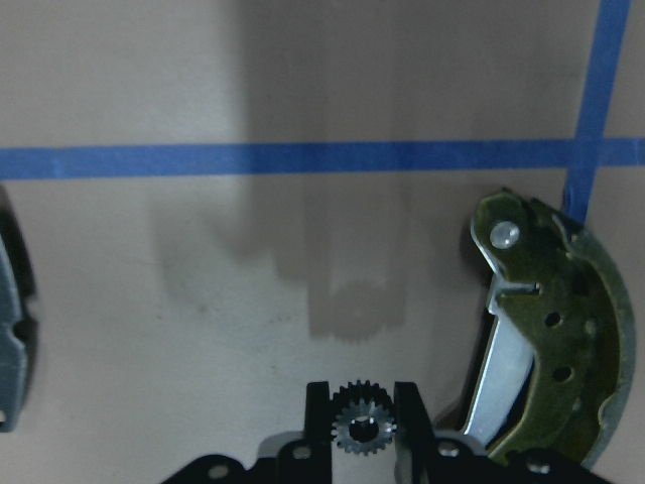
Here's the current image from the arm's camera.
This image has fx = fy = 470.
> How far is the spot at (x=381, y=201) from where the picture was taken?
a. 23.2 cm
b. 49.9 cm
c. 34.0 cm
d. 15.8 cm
d
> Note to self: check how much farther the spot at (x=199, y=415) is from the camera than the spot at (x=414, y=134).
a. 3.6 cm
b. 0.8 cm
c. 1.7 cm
a
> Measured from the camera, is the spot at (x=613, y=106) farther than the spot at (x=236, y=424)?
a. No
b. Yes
a
